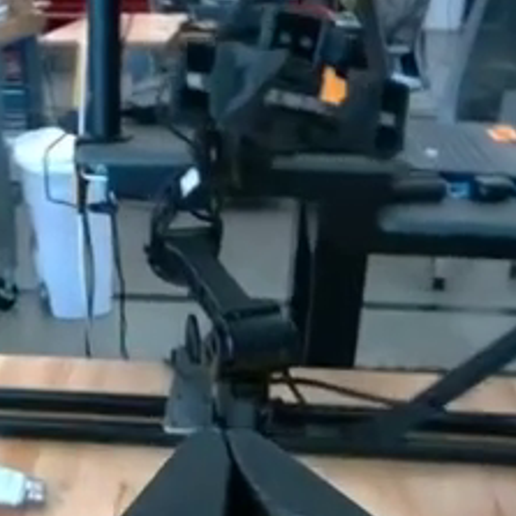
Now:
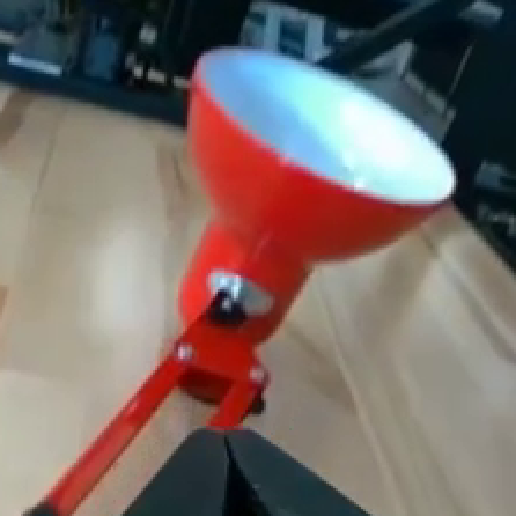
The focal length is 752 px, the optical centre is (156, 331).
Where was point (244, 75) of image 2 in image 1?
out of view
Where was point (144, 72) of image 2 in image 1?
[281, 405]
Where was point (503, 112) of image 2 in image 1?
out of view
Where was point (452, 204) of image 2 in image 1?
out of view
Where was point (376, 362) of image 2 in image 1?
out of view
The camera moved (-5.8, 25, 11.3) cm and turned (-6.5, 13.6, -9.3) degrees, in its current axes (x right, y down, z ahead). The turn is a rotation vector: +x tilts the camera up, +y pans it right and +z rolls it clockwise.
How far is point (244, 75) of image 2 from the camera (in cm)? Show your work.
Same point in image 1: out of view, so can't triangulate
Depth by eye ~ 34.9 cm
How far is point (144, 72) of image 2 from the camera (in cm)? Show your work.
Same point in image 1: (281, 405)
Lens distortion: small
Without the rotation = (281, 405) rotated by (6.5, -13.6, 9.3) degrees = (95, 324)
Disparity in y = 324 - 72 = 252 px
Pixels from centre = 324 - 331 = -7 px
Depth = (focal length * move down - pixels from centre * move ahead) / disparity = (752 * 25 - (-7) * 11.3) / 252 = (18800 - (-79.1)) / 252 = 18879.1 / 252 = 74.9 cm
